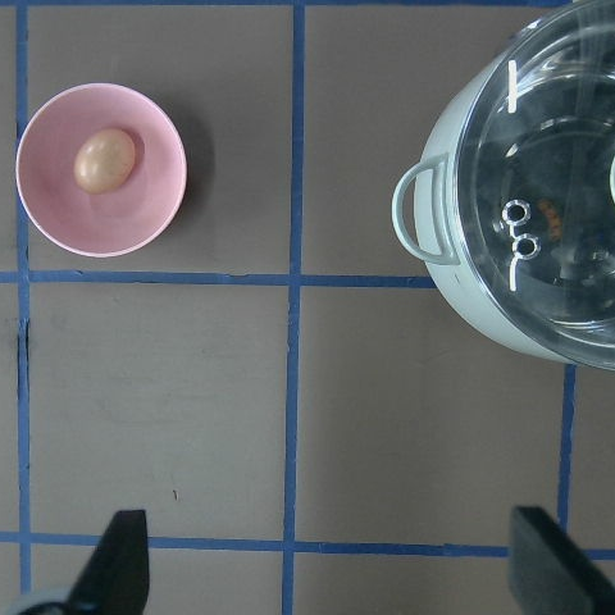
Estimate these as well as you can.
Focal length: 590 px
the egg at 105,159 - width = 6 cm
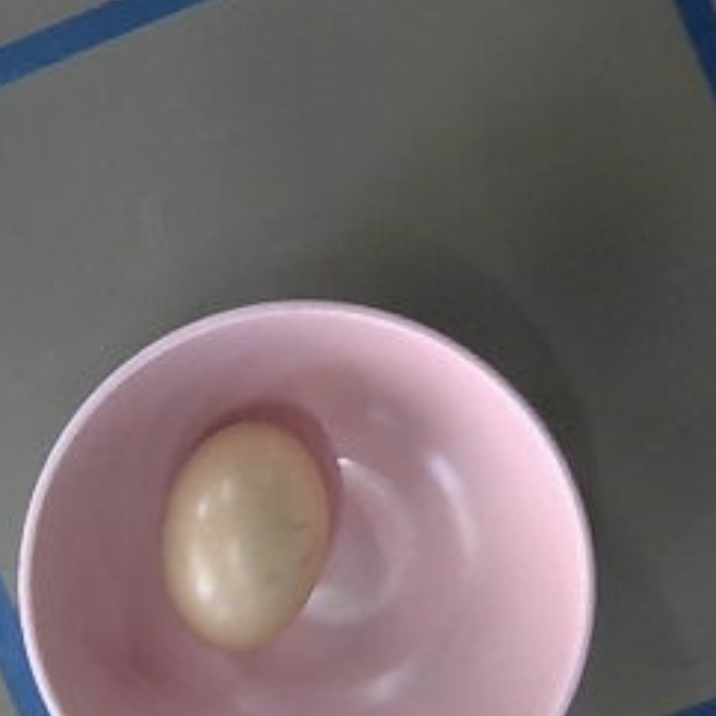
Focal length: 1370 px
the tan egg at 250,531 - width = 4 cm
